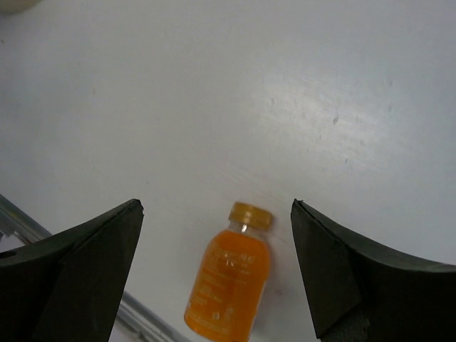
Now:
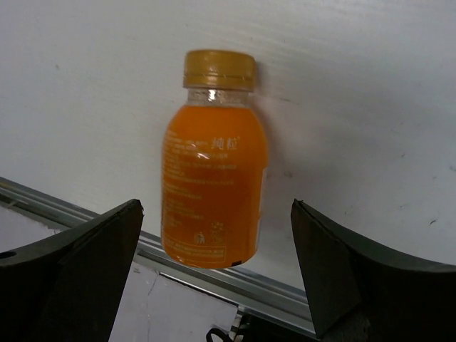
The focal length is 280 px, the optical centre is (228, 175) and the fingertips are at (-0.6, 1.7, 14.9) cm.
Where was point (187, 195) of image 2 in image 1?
[216, 284]
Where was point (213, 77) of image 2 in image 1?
[247, 218]
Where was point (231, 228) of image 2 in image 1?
[238, 314]
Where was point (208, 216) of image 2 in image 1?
[225, 301]
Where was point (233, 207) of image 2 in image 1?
[242, 300]
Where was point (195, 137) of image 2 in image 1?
[230, 250]
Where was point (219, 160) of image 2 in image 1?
[241, 267]
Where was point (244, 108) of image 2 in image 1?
[260, 240]
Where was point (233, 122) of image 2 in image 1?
[253, 247]
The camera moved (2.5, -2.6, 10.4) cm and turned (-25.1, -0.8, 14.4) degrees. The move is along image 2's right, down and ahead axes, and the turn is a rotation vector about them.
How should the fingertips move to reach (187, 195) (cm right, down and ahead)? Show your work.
In image 1: (216, 284)
Lens distortion: small
With the camera's turn undone = (216, 284) rotated by (25.1, 0.8, -14.4) degrees = (231, 157)
Disparity in x = 231 - 187 = 44 px
Pixels from centre = 231 - 228 = 3 px
Depth = (focal length · move right - pixels from centre · move ahead) / disparity = (280 · 2.5 - 3 · 10.4) / 44 = (700 - 31.2) / 44 = 668.8 / 44 = 15.2 cm
Right of the camera = (x - centre x) · depth / focal length = (187 - 228) · 15.2 / 280 = -2.2 cm
Down from the camera = (y - centre y) · depth / focal length = (195 - 175) · 15.2 / 280 = 1.1 cm
Offset = (right, down, depth) - fingertips = (-2.2, 1.1, 15.2) - (-0.6, 1.7, 14.9) = (-1.6, -0.6, 0.3) cm
If I closed now, would that point be between the fingertips? maybe
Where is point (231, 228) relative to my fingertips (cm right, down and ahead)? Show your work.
In image 1: (238, 314)
Lens distortion: small
With the camera's turn undone = (238, 314) rotated by (25.1, 0.8, -14.4) degrees = (257, 176)
Disparity in y = 176 - 228 = -52 px
Pixels from centre = 176 - 175 = 1 px
Depth = (focal length · move down - pixels from centre · move ahead) / disparity = (280 · (-2.6) - 1 · 10.4) / (-52) = (-728 - 10.4) / (-52) = -738.4 / (-52) = 14.2 cm
Right of the camera = (x - centre x) · depth / focal length = (231 - 228) · 14.2 / 280 = 0.2 cm
Down from the camera = (y - centre y) · depth / focal length = (228 - 175) · 14.2 / 280 = 2.7 cm
Offset = (right, down, depth) - fingertips = (0.2, 2.7, 14.2) - (-0.6, 1.7, 14.9) = (0.8, 1.0, -0.7) cm
If I closed now, would that point be between the fingertips? yes
